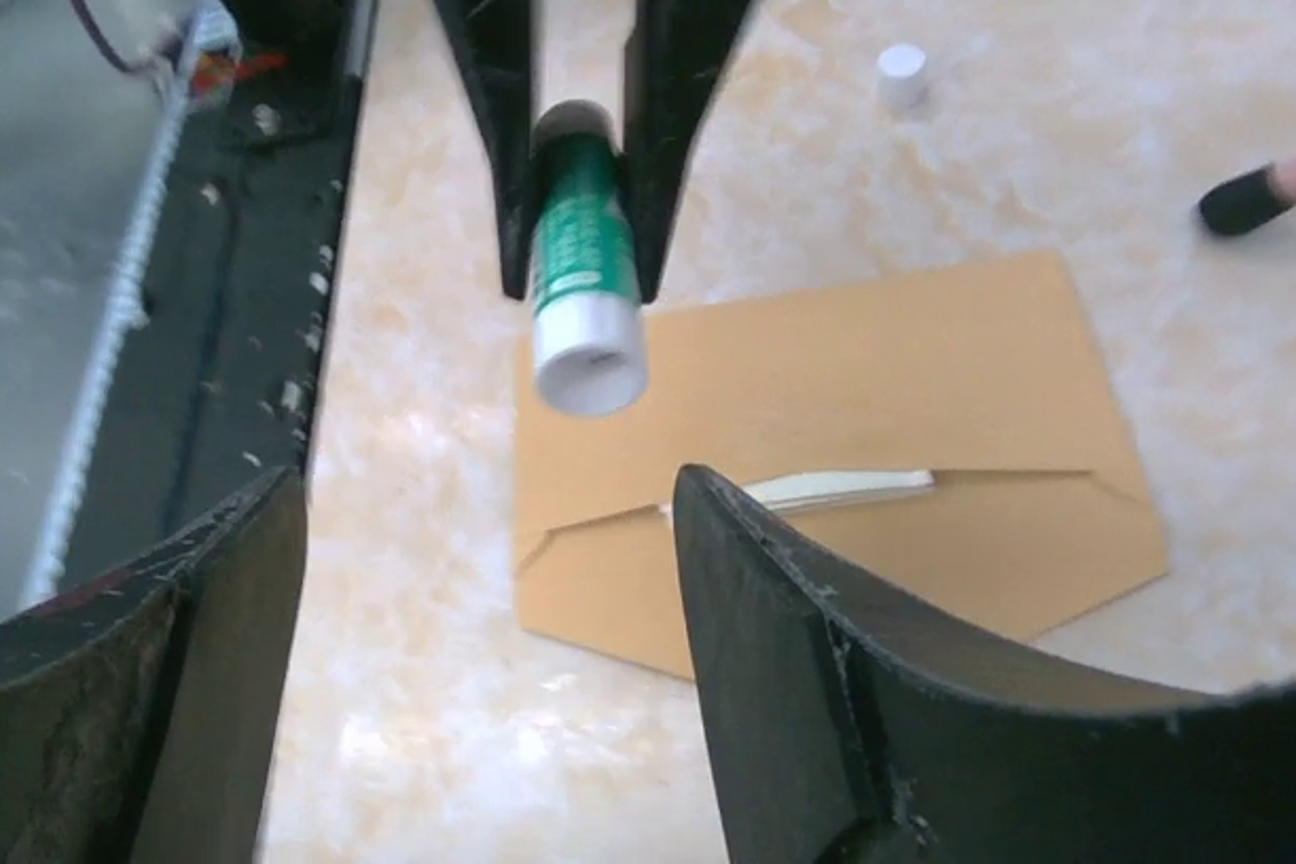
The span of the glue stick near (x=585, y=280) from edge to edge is 1.8 centimetres.
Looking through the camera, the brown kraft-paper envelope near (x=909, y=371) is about 34.7 centimetres away.
